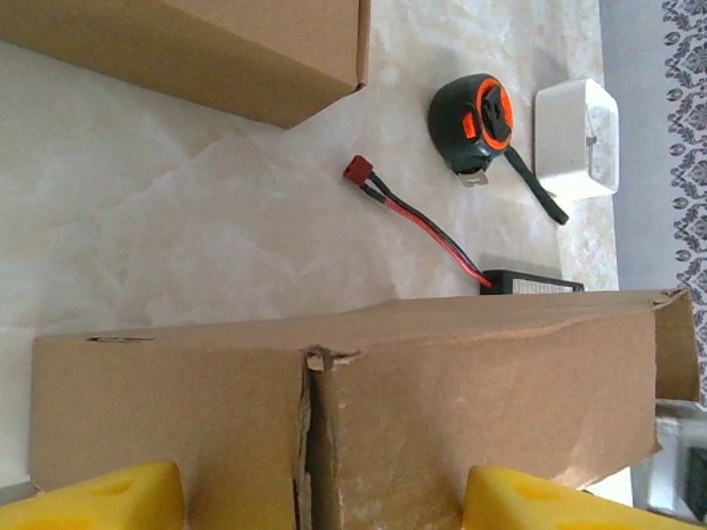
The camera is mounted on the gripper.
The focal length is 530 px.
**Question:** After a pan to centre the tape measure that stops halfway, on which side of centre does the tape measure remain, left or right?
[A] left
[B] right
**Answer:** B

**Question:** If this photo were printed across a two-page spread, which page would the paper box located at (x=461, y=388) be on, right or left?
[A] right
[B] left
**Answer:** A

